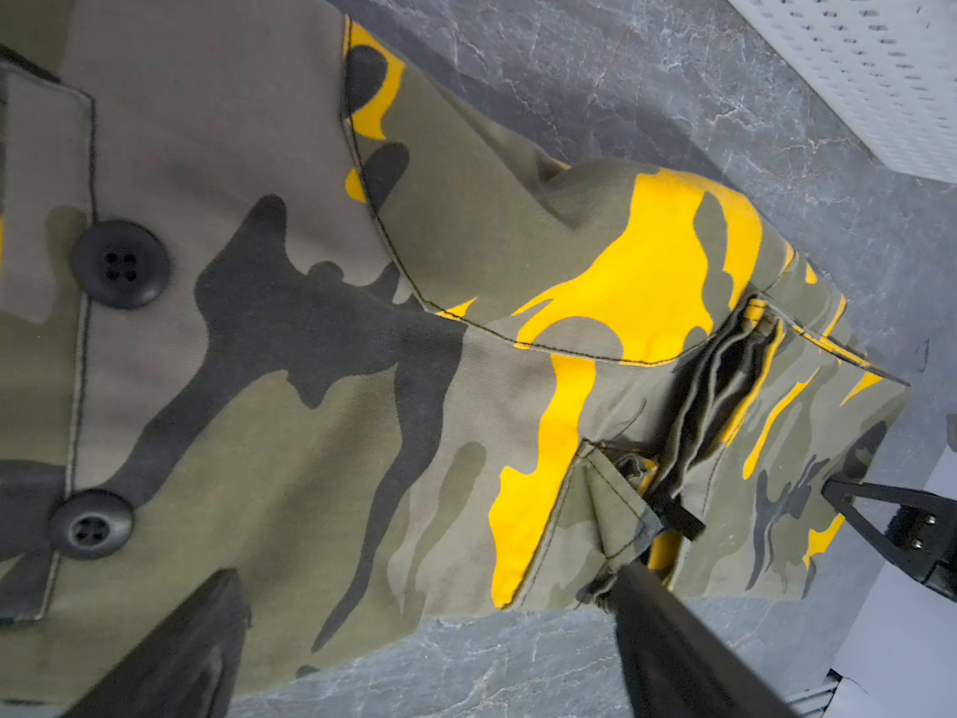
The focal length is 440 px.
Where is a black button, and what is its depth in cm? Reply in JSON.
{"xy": [120, 263], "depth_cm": 10.3}
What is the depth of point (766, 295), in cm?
23.0
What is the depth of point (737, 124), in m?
0.24
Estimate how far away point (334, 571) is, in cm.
15.6
